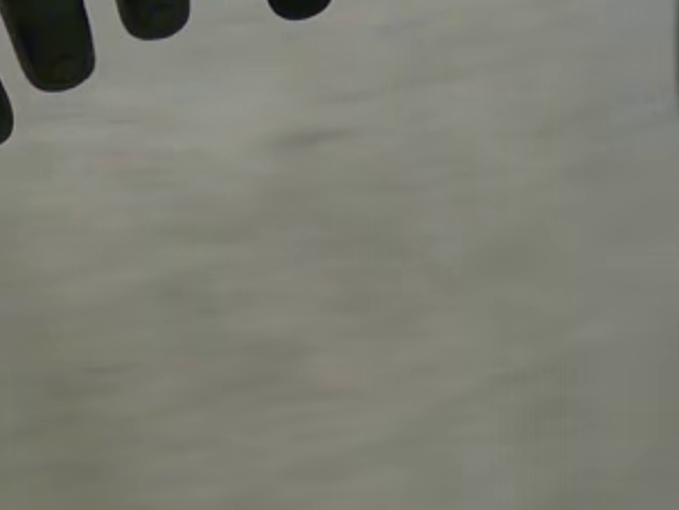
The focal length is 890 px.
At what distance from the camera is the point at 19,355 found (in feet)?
2.050

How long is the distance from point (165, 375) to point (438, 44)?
0.439 meters

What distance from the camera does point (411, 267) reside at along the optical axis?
80.2cm

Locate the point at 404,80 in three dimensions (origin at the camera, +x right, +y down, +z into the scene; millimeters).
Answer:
(61, -164, 862)

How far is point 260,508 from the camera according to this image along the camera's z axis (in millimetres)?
672

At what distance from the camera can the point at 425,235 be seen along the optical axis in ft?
2.690

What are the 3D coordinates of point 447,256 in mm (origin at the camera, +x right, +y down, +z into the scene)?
(99, 2, 824)

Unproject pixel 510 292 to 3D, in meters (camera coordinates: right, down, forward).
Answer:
(0.162, 0.036, 0.846)

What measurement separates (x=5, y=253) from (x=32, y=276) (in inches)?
0.98

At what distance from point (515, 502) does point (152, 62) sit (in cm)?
49.3

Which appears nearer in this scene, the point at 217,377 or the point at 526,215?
the point at 217,377

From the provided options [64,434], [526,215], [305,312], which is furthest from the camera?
[526,215]

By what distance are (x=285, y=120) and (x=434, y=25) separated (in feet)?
0.688

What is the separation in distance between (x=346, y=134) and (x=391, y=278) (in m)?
0.137

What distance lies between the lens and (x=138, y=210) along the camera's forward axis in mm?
700

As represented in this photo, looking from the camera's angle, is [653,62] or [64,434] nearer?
[64,434]

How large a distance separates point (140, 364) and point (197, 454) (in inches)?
3.18

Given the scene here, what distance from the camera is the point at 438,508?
0.743 meters

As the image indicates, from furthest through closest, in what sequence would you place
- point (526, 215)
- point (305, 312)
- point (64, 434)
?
point (526, 215) > point (305, 312) > point (64, 434)

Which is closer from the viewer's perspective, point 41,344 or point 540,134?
point 41,344

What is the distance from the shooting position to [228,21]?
31.10 inches

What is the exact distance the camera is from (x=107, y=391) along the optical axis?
0.646 metres

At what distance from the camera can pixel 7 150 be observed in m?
0.666
